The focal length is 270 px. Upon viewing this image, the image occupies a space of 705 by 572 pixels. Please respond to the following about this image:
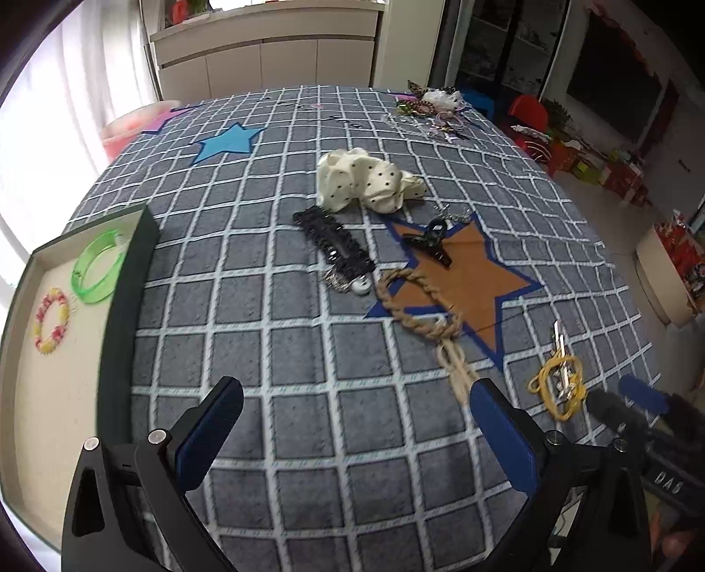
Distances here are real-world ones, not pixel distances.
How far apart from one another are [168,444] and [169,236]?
0.208 metres

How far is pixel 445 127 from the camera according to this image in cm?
37.9

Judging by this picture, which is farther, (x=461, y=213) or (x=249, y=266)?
(x=461, y=213)

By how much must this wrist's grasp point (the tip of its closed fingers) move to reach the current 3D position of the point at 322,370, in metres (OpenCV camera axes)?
(-0.019, 0.006, 0.026)

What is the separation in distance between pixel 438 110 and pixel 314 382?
507mm

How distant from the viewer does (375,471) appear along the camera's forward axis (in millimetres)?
128

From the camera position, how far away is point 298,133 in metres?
0.315

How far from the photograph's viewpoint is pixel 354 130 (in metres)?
0.328

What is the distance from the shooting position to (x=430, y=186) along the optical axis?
26.9cm

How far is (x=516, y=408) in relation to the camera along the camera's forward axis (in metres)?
0.078

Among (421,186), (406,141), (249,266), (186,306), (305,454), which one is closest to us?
(305,454)

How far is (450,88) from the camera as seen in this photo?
41.5 centimetres

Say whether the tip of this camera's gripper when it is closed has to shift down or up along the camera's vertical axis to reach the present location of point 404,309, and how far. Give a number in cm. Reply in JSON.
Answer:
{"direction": "up", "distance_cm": 2.9}

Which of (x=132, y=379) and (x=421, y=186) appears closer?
(x=132, y=379)

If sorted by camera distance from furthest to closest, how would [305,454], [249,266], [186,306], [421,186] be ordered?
[421,186], [249,266], [186,306], [305,454]

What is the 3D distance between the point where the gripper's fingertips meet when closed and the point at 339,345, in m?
0.037

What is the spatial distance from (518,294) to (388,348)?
0.128m

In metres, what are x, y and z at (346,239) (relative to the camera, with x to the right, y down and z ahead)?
(-0.007, -0.048, 0.206)

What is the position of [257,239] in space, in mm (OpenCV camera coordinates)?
(-79, -50, 206)

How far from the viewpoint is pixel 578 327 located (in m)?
0.190

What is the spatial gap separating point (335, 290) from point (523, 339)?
0.484 ft

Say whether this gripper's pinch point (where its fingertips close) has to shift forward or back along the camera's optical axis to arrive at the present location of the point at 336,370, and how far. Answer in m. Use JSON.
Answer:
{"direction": "forward", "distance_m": 0.026}

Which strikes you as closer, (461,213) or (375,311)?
(375,311)

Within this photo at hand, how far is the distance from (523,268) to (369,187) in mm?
159

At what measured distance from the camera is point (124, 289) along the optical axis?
140mm

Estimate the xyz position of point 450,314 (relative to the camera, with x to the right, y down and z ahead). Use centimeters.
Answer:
(6.8, 0.9, 18.5)

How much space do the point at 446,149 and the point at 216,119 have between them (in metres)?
0.387
